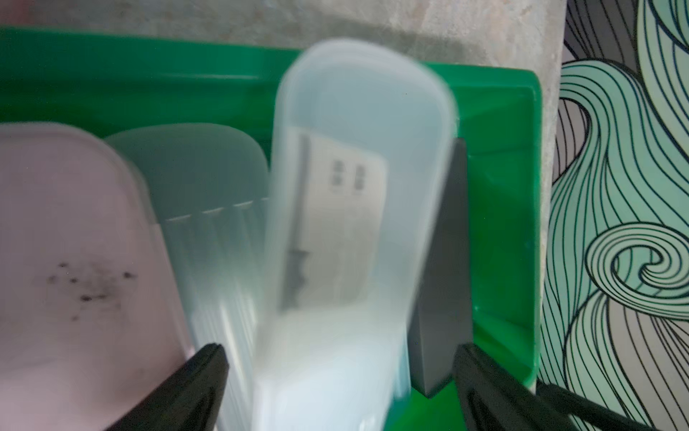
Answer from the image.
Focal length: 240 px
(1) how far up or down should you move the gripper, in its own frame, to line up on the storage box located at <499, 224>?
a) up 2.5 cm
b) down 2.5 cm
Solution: b
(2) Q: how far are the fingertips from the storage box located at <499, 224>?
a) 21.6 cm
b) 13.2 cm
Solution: a
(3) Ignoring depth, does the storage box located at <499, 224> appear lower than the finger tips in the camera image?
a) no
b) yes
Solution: a
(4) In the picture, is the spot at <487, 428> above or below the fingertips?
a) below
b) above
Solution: a
